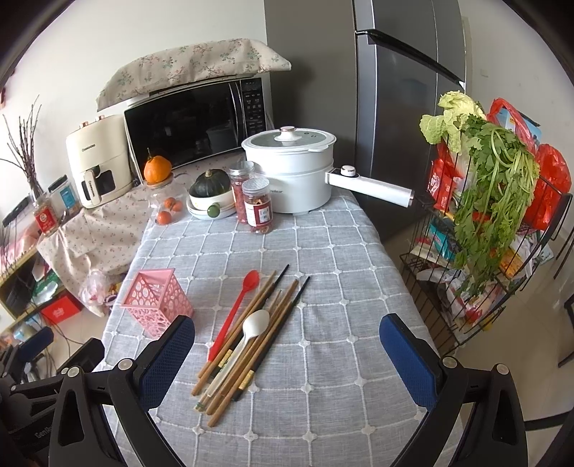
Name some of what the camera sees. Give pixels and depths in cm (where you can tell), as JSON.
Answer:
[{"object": "white electric pot", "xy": [291, 172], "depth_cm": 46.1}, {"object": "pink perforated utensil basket", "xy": [156, 301]}, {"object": "white spoon", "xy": [248, 334], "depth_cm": 30.5}, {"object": "green squash", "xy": [210, 190], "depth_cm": 52.4}, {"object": "red spoon", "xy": [250, 280], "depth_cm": 40.0}]

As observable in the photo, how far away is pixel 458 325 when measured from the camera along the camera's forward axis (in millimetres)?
367

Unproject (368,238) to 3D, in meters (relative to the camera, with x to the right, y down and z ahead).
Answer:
(0.176, -0.032, 0.469)

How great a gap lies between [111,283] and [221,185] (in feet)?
1.787

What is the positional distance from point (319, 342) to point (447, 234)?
1.086 feet

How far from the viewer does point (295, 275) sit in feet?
1.345

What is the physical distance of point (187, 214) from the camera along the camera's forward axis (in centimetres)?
59.2

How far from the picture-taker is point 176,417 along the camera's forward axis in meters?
0.213

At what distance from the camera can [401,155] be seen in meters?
0.642

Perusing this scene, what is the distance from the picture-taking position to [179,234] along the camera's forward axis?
1.721 feet

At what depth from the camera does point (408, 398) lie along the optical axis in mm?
214

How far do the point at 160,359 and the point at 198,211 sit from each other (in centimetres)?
51.7

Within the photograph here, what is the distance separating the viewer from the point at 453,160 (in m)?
0.300

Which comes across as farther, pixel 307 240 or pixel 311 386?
pixel 307 240

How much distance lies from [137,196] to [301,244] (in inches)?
22.89

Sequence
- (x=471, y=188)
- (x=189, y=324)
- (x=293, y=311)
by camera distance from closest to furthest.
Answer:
(x=189, y=324), (x=471, y=188), (x=293, y=311)

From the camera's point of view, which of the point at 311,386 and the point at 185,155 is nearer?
the point at 311,386

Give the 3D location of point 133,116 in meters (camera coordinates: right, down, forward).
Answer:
(-0.441, -0.387, 0.419)
